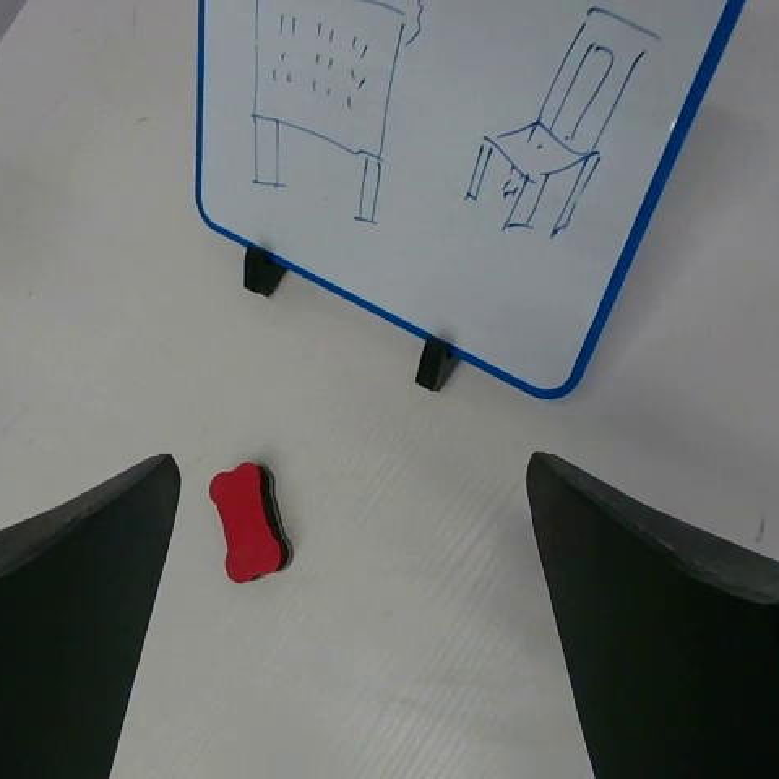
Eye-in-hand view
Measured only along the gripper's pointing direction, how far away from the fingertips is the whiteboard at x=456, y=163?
I'd say 22.1 centimeters.
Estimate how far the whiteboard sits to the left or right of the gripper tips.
Close to 5.4 centimeters right.
